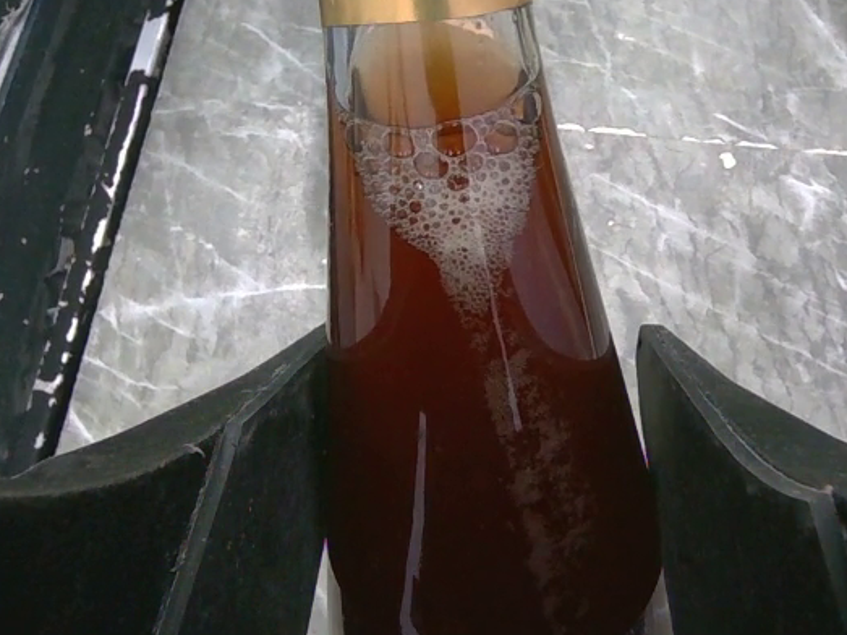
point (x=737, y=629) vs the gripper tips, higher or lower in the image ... lower
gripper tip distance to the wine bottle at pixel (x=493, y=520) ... 5 cm
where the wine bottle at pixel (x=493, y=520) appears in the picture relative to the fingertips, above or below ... below
